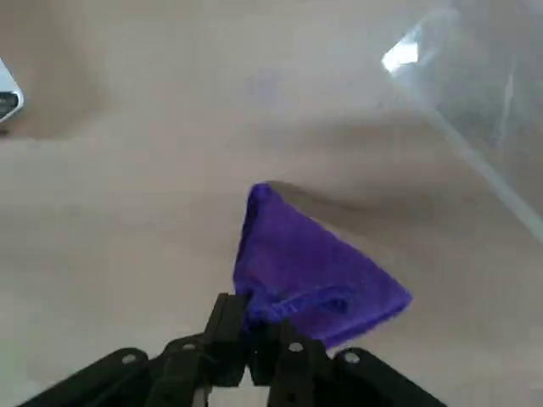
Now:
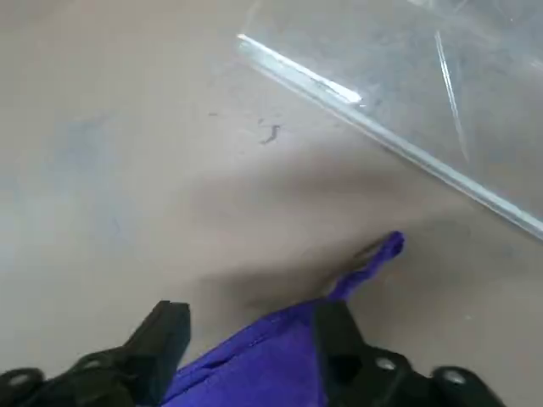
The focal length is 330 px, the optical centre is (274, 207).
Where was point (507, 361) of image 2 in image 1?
[473, 247]
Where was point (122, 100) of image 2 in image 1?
[311, 62]
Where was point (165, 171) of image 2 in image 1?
[323, 108]
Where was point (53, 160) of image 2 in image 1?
[258, 86]
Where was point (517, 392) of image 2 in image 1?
[472, 263]
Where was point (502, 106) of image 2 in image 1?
[518, 117]
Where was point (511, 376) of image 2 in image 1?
[472, 255]
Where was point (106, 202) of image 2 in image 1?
[283, 117]
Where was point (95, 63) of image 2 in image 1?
[301, 37]
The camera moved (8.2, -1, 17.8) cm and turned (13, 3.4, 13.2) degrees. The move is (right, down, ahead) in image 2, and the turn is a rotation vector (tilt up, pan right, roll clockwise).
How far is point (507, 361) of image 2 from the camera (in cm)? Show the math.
Same point in image 1: (473, 247)
Lens distortion: small
Corrected for the turn = (473, 247) rotated by (-13, -3.4, -13.2) degrees = (467, 277)
Shift in y = 277 - 361 = -84 px
Pixels from centre = 277 - 207 = 70 px
Depth = (focal length * move down - pixels from centre * move ahead) / shift = (330 * (-1) - 70 * 17.8) / (-84) = (-330 - 1246) / (-84) = -1576 / (-84) = 18.8 cm
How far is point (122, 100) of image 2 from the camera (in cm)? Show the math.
Same point in image 1: (311, 62)
Lens distortion: small
Corrected for the turn = (311, 62) rotated by (-13, -3.4, -13.2) degrees = (266, 142)
Shift in x = 266 - 122 = 144 px
Pixels from centre = 266 - 274 = -8 px
Depth = (focal length * move right - pixels from centre * move ahead) / shift = (330 * 8.2 - (-8) * 17.8) / 144 = (2706 - (-142.4)) / 144 = 2848.4 / 144 = 19.8 cm
